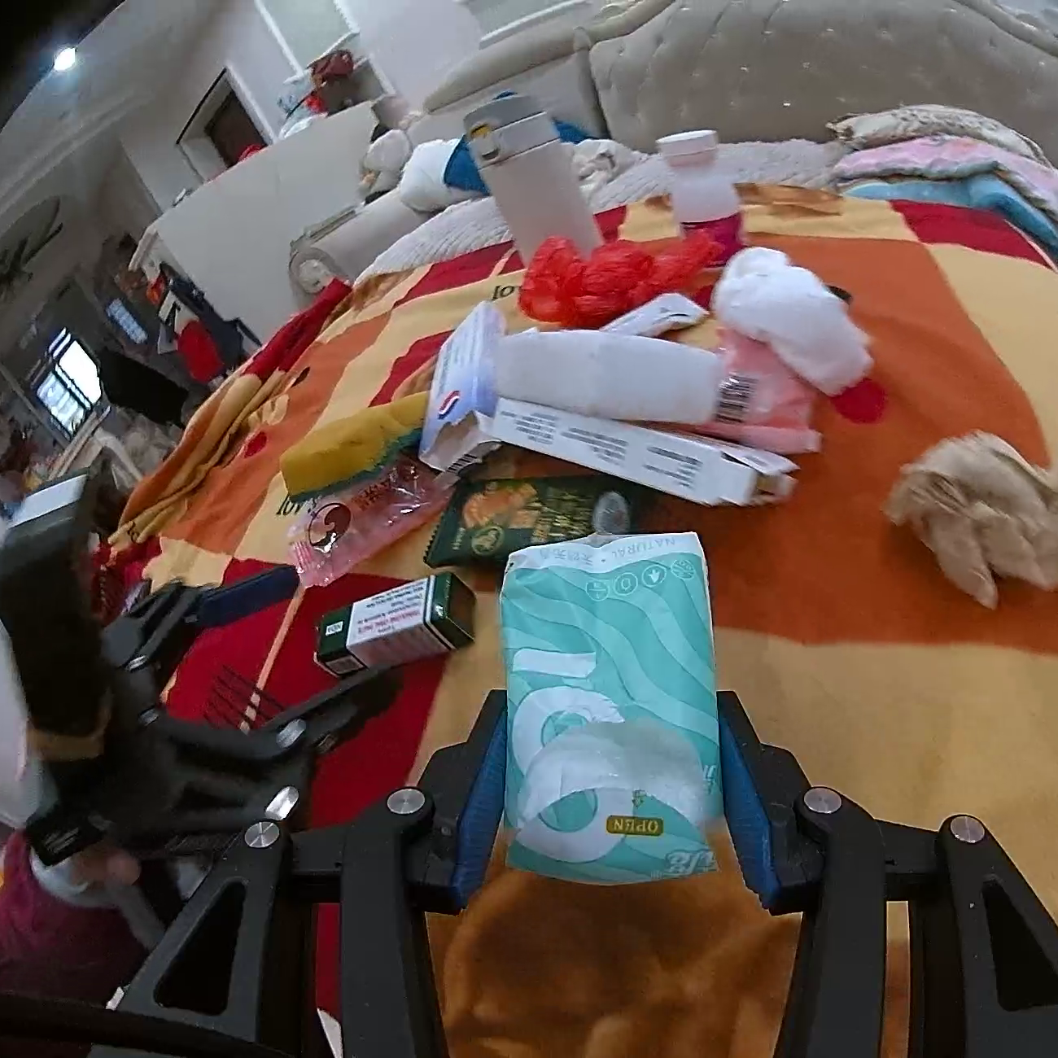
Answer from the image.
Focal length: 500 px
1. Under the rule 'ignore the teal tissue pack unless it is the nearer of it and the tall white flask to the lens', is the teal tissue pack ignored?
no
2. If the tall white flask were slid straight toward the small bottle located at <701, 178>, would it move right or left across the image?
right
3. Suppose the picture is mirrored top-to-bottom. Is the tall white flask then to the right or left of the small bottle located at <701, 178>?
left
